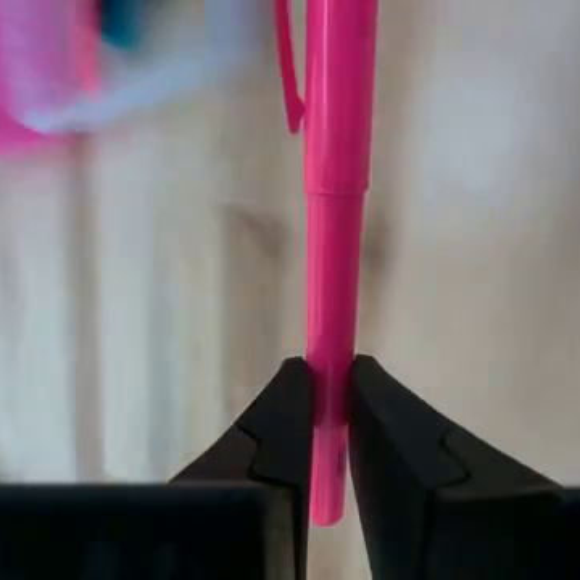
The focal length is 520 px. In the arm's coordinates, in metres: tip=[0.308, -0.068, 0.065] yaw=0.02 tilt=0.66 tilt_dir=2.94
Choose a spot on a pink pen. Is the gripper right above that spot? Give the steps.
Pink pen: at (348, 95)
Spot straight below the gripper: (459, 313)
Error right in the image: about 0.010 m (as if seen from straight overhead; perspective puts the point's pixel left of the landing spot)
Error up in the image: about 0.055 m
Image right, in the arm's axes = (cos(yaw), sin(yaw)) = (cos(0.02), sin(0.02)) = (1.000, 0.020)
Image up, in the arm's axes = (-sin(yaw), cos(yaw)) = (-0.020, 1.000)
Move = error right * image right + error up * image up = 0.010 * (1.000, 0.020) + 0.055 * (-0.020, 1.000) = (0.009, 0.055) m
New position = tip + move = (0.308, -0.068) + (0.009, 0.055) = (0.317, -0.013) m
Length of the move = sqrt(0.009^2 + 0.055^2) = 0.056 m
Lined up (within 0.02 m)? 0.056 >= 0.02, so no
